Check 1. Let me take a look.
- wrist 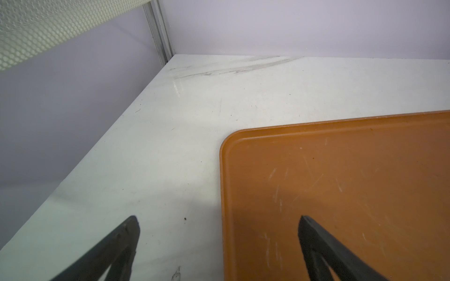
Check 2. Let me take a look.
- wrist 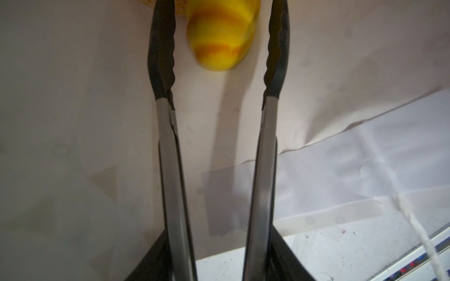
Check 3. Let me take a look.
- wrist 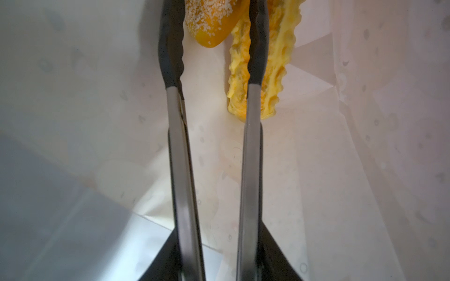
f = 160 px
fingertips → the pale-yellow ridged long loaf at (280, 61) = 145 millimeters
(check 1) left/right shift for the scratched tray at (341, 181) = 123 millimeters right
